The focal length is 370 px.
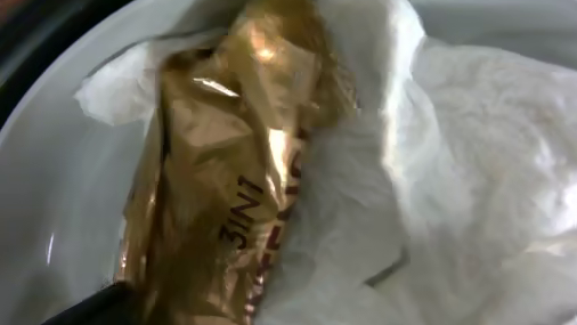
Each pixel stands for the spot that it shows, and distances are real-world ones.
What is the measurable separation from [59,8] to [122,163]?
3.4 centimetres

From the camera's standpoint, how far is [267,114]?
0.065 metres

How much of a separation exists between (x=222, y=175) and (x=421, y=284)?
0.042m

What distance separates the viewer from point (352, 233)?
7.0 cm

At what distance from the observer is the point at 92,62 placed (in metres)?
0.074

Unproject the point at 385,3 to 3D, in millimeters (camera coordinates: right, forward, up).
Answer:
(16, 62, 26)

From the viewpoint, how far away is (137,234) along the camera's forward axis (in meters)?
0.079

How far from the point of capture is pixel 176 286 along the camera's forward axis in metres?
0.076

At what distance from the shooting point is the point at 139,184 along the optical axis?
3.14 inches

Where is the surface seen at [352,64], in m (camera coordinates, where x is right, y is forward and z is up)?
(0.012, 0.068, 0.018)

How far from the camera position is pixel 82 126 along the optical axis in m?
0.080

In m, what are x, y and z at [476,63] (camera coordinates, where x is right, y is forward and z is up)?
(0.035, 0.067, 0.018)

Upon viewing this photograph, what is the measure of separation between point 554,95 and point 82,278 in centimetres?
11.6

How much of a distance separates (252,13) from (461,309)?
0.062 m

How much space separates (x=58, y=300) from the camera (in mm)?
97

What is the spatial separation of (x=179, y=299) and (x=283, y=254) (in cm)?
2.3

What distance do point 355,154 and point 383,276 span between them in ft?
0.076

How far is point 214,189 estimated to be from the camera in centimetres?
7.2
